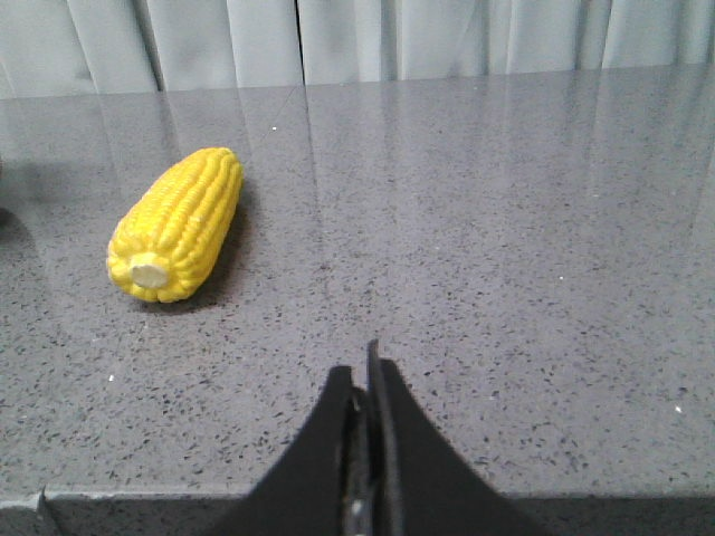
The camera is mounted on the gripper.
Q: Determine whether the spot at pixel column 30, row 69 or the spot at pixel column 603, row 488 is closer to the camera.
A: The spot at pixel column 603, row 488 sits closer.
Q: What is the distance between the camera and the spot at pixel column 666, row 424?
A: Estimated at 20.0 centimetres.
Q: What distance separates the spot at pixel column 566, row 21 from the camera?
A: I'd say 68.9 centimetres.
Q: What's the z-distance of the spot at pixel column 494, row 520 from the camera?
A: Estimated at 6.3 centimetres.
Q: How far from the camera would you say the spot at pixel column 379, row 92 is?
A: The depth is 68.2 centimetres.
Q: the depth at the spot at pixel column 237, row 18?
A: About 70.3 centimetres.
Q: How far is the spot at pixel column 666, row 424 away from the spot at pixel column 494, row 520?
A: Estimated: 17.0 centimetres.
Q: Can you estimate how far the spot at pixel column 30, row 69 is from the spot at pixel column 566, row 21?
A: ~70.0 centimetres
